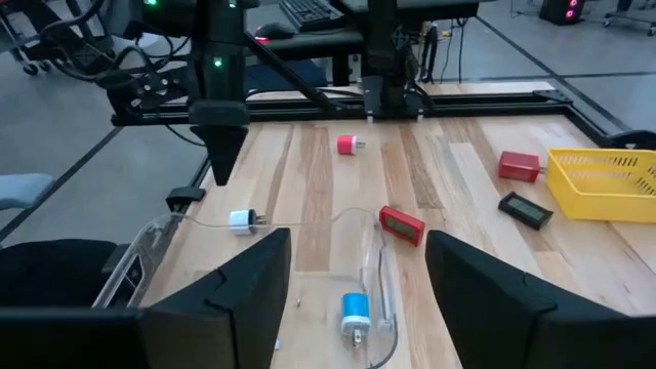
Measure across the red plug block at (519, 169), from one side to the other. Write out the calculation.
True size ≈ 4.7 cm
Edges: (517, 180), (522, 153)
Size in pixels = √((522 − 517)² + (180 − 153)²) = 27 px
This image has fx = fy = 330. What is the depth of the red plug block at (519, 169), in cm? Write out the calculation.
Distance from the camera = focal length × true size ÷ size in pixels = 330 × 4.7 ÷ 27 = 57.4 cm
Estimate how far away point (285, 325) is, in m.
0.374
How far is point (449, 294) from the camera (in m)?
0.089
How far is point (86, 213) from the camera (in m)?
1.820
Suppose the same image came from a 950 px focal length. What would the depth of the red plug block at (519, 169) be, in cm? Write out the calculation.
Distance from the camera = focal length × true size ÷ size in pixels = 950 × 4.7 ÷ 27 = 165.4 cm
